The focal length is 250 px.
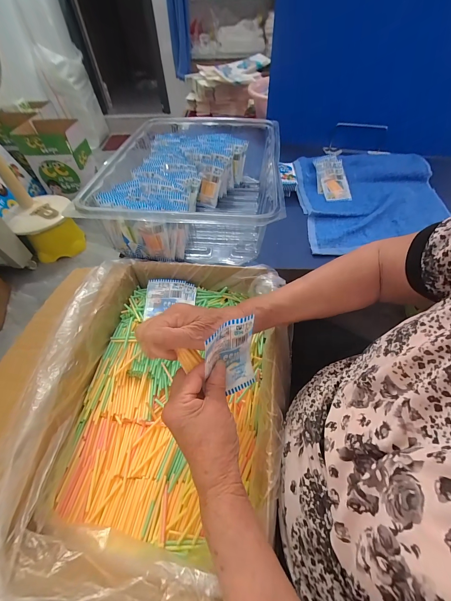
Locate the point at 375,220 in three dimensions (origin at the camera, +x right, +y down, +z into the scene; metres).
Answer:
(0.342, -0.182, 0.576)

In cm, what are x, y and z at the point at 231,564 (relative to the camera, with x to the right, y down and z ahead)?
(0.4, 19.2, 18.4)

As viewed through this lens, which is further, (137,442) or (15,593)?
(137,442)

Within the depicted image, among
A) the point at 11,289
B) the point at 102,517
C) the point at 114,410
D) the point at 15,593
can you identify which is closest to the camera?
the point at 15,593

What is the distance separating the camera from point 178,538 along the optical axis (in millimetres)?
282

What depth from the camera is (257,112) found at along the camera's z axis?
3.535 feet

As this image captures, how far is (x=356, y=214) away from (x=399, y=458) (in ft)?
1.808

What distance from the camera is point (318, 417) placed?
0.913 ft

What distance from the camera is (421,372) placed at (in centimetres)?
20.3

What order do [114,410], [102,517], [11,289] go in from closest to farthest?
[102,517], [114,410], [11,289]

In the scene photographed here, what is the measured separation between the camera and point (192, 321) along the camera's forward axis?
0.270 metres

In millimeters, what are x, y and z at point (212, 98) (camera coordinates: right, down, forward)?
(-53, -822, 1031)

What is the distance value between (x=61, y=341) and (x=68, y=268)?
1.375 m

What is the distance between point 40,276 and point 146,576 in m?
1.673

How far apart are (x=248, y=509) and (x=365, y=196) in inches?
27.85

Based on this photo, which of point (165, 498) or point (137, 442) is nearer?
point (165, 498)

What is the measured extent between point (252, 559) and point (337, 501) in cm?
8.7

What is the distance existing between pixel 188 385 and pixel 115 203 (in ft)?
1.203

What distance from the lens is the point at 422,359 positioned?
0.202 meters

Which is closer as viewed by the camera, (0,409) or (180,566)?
(180,566)

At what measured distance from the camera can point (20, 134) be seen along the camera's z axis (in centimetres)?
149.2

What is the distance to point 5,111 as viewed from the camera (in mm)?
1771

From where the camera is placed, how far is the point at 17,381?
0.348 metres
